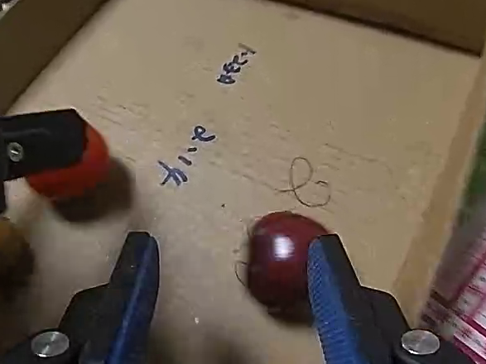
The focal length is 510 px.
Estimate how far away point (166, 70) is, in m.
0.225
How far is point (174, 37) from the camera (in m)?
0.237
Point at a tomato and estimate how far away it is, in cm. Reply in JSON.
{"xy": [65, 183], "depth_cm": 17.3}
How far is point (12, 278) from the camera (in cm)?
17.6
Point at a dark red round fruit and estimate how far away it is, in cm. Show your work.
Location: (281, 235)
Edge pixels: (266, 307), (295, 213)
Size in the image = sqrt((295 - 266)^2 + (307 - 213)^2) = 98 px
Real size ≈ 2.9 cm
Distance = focal length * real size / size in the image = 510 * 2.9 / 98 = 15.1 cm
